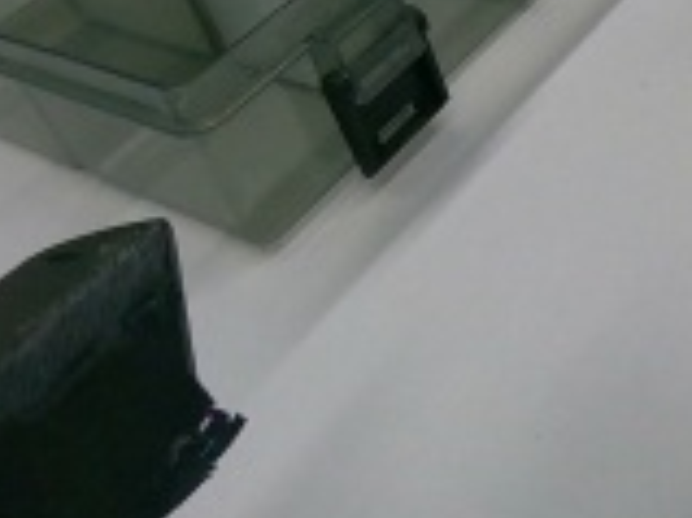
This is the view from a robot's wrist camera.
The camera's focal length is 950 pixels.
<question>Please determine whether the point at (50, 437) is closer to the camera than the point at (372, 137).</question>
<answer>yes</answer>
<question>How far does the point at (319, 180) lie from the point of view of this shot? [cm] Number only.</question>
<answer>20.4</answer>
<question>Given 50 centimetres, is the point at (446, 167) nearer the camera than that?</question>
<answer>yes</answer>
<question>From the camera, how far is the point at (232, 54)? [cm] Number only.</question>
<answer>17.7</answer>
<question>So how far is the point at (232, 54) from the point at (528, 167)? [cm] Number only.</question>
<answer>6.3</answer>
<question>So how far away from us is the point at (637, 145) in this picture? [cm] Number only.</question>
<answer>19.1</answer>
